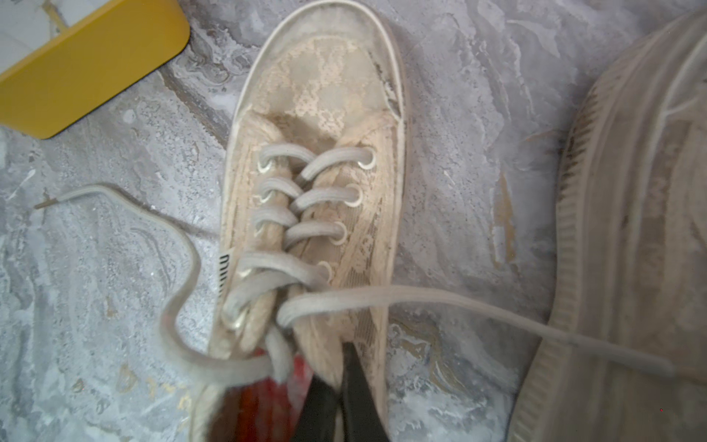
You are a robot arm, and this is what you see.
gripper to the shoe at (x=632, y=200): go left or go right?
Right.
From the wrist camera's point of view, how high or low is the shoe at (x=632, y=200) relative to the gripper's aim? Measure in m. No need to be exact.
Up by 0.05 m.
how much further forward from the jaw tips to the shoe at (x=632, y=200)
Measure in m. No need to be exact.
0.03 m.
